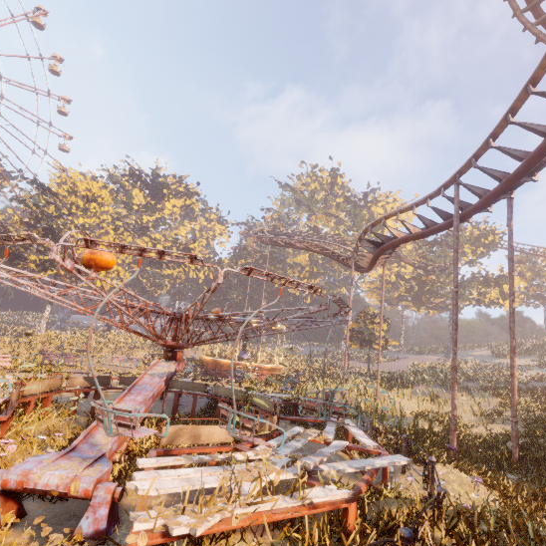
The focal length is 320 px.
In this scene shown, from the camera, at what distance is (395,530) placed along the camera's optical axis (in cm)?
472

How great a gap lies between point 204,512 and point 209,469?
1.61m

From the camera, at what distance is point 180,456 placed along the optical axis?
5.29 m

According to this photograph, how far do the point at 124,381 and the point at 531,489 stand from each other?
12.8 meters

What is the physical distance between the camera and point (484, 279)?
1688 inches

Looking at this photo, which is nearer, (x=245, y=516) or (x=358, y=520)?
(x=245, y=516)

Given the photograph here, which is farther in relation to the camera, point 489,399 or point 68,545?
point 489,399

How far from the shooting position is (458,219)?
11.5 metres

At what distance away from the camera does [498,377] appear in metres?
29.4

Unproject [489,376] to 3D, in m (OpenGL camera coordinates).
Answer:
(20.52, -9.82, -29.83)

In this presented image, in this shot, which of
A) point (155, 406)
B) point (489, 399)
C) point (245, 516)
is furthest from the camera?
point (489, 399)

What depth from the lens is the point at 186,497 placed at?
3512 millimetres

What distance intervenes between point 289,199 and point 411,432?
6213 centimetres

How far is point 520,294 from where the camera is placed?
5017cm

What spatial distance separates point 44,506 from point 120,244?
163 inches

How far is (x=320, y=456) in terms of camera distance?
5.68 metres

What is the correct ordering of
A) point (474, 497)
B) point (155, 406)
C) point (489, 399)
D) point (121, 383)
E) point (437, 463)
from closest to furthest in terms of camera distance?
point (474, 497), point (437, 463), point (121, 383), point (155, 406), point (489, 399)

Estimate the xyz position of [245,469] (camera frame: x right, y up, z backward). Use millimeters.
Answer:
(-456, -3287, -5166)

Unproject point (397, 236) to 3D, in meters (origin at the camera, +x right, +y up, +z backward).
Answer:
(5.98, 1.72, -15.49)

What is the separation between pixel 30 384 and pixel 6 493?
506 cm

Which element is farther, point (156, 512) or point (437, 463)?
point (437, 463)

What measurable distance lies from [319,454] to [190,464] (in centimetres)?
258

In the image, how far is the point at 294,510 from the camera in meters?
4.11
